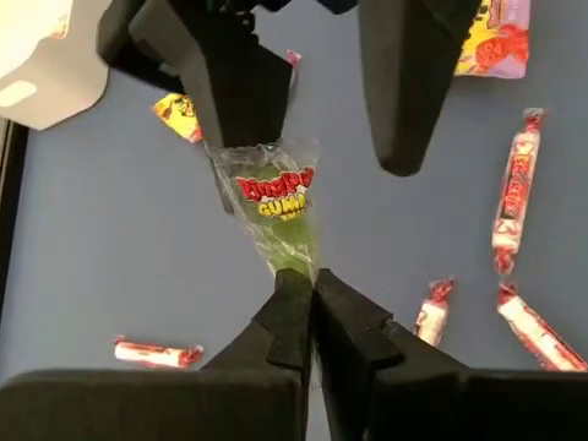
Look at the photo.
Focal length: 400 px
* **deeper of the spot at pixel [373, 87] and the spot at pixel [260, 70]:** spot at pixel [260, 70]
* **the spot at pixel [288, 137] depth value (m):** 0.291
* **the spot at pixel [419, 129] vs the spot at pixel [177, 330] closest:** spot at pixel [419, 129]
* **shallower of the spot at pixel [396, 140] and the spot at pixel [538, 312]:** spot at pixel [396, 140]
